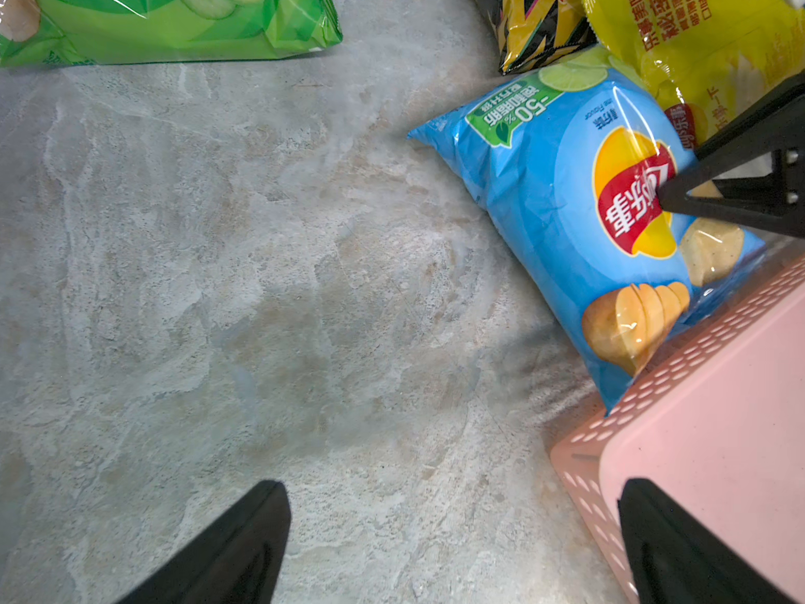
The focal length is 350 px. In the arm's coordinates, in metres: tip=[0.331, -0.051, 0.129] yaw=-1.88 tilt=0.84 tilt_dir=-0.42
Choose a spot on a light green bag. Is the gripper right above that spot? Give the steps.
Light green bag: pixel (48, 23)
Spot straight below the gripper: (427, 467)
Error right in the picture: about -0.239 m
Error up in the picture: about 0.235 m
Picture right, in the arm's axes = (cos(yaw), sin(yaw)) = (cos(-1.88), sin(-1.88)) = (-0.304, -0.953)
Picture up, in the arm's axes = (-sin(yaw), cos(yaw)) = (0.953, -0.304)
Move = error right * picture right + error up * picture up = -0.239 * (-0.304, -0.953) + 0.235 * (0.953, -0.304) = (0.297, 0.156) m
Target = tip + move = (0.331, -0.051) + (0.297, 0.156) = (0.628, 0.105) m
Length of the move = sqrt(0.297^2 + 0.156^2) = 0.335 m
Lined up (within 0.02 m)? 0.335 >= 0.02, so no
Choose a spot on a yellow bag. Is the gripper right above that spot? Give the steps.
Yellow bag: pixel (709, 42)
Spot straight below the gripper: (427, 467)
Error right in the picture: about 0.198 m
Error up in the picture: about 0.272 m
Picture right, in the arm's axes = (cos(yaw), sin(yaw)) = (cos(-1.88), sin(-1.88)) = (-0.304, -0.953)
Picture up, in the arm's axes = (-sin(yaw), cos(yaw)) = (0.953, -0.304)
Move = error right * picture right + error up * picture up = 0.198 * (-0.304, -0.953) + 0.272 * (0.953, -0.304) = (0.199, -0.271) m
Target = tip + move = (0.331, -0.051) + (0.199, -0.271) = (0.530, -0.322) m
Length of the move = sqrt(0.199^2 + (-0.271)^2) = 0.336 m
Lined up (within 0.02 m)? 0.336 >= 0.02, so no
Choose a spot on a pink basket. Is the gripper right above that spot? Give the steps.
Pink basket: pixel (788, 426)
Spot straight below the gripper: (427, 467)
Error right in the picture: about 0.262 m
Error up in the picture: about 0.023 m
Picture right, in the arm's axes = (cos(yaw), sin(yaw)) = (cos(-1.88), sin(-1.88)) = (-0.304, -0.953)
Picture up, in the arm's axes = (-sin(yaw), cos(yaw)) = (0.953, -0.304)
Move = error right * picture right + error up * picture up = 0.262 * (-0.304, -0.953) + 0.023 * (0.953, -0.304) = (-0.058, -0.257) m
Target = tip + move = (0.331, -0.051) + (-0.058, -0.257) = (0.273, -0.308) m
Length of the move = sqrt((-0.058)^2 + (-0.257)^2) = 0.263 m
Lined up (within 0.02 m)? 0.263 >= 0.02, so no
